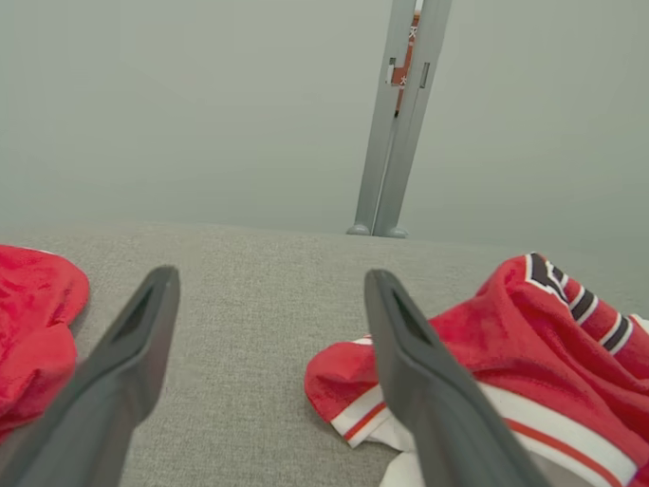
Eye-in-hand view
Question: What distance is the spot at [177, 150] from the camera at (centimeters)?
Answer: 70.6 centimeters

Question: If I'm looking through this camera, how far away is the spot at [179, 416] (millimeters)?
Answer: 236 millimeters

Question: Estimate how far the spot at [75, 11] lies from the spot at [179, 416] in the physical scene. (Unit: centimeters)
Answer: 61.5 centimeters

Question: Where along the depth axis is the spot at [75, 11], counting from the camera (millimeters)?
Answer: 602 millimeters

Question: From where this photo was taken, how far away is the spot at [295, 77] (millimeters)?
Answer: 677 millimeters

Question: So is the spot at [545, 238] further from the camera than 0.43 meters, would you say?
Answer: yes

